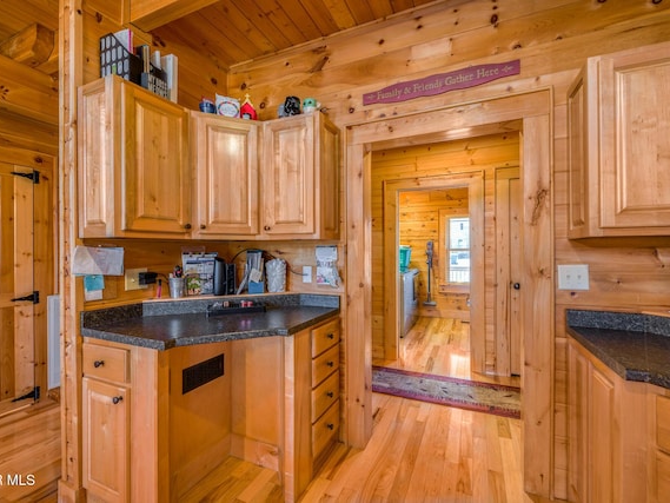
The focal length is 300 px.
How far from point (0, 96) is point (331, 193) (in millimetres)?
2548

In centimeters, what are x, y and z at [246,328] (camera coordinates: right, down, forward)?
(-46, 40, 162)

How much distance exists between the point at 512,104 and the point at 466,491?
2.18 m

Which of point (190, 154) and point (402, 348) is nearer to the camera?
point (190, 154)

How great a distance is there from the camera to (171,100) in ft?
6.01

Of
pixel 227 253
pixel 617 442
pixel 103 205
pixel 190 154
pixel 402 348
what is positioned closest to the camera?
pixel 617 442

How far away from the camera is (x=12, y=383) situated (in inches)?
108

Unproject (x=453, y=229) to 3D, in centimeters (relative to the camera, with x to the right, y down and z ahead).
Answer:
(236, -44, 588)

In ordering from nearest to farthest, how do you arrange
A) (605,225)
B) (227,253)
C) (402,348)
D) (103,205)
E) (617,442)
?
1. (617,442)
2. (605,225)
3. (103,205)
4. (227,253)
5. (402,348)

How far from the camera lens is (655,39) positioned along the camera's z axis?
1397 mm

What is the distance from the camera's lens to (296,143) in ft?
6.51

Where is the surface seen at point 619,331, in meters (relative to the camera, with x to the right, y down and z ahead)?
(1.40, 0.39, 1.42)

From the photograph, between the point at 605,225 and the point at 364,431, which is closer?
the point at 605,225

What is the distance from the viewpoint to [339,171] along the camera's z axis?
2.15 m

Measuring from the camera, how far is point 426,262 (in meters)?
5.98

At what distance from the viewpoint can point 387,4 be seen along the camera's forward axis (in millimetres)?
1901

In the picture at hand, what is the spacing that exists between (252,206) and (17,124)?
7.71ft

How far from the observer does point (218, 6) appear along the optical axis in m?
1.97

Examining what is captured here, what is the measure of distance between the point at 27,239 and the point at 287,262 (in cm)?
241

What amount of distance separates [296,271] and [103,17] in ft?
6.10

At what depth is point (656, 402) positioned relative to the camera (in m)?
0.97

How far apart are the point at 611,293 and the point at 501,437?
131 cm

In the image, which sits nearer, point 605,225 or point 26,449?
point 605,225
